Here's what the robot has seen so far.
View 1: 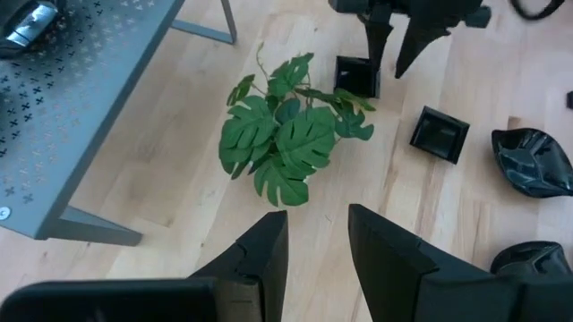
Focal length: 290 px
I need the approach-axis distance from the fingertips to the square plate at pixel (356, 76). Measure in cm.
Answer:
32.8 cm.
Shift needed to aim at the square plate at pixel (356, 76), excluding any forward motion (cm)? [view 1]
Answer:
Right 8.4 cm; up 3.2 cm.
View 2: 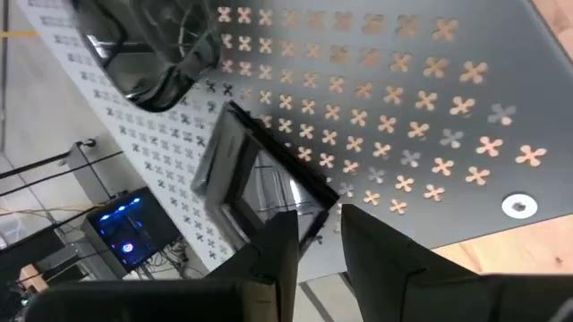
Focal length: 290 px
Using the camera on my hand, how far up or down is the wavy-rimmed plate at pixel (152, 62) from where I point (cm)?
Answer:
Up 5.4 cm.
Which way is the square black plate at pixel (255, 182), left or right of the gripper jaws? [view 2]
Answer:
Left.
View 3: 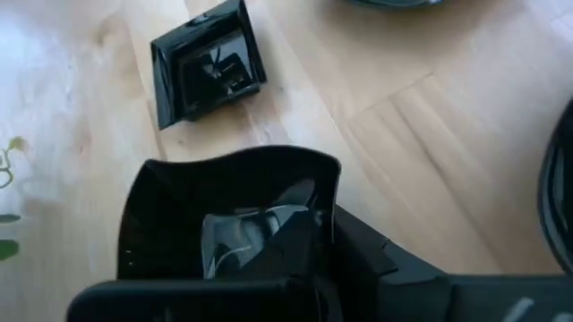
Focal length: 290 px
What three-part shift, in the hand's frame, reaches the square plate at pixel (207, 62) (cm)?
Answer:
Left 5.7 cm; up 5.4 cm; forward 7.9 cm.
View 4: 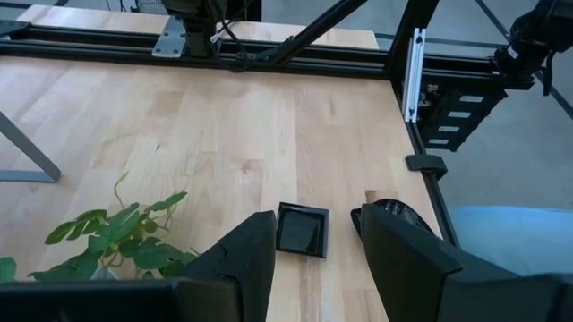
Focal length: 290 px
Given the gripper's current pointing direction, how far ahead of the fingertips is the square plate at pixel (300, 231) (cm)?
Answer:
20.5 cm.
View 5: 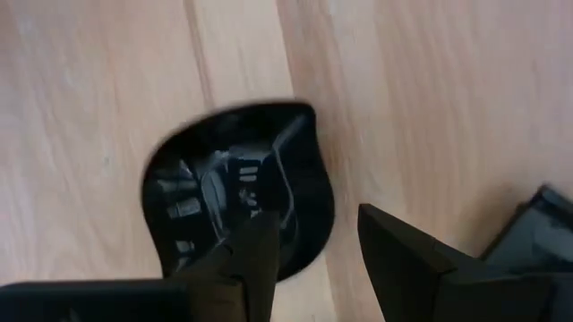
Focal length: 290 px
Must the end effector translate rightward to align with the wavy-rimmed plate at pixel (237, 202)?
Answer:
Nope.
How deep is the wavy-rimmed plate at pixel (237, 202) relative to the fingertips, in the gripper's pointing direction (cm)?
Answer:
2.4 cm.
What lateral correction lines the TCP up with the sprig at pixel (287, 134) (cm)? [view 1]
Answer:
Left 1.2 cm.
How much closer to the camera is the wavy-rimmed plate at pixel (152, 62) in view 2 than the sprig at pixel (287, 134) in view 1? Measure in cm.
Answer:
12.3 cm.
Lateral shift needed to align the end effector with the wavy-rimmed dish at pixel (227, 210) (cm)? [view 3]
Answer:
Left 3.6 cm.
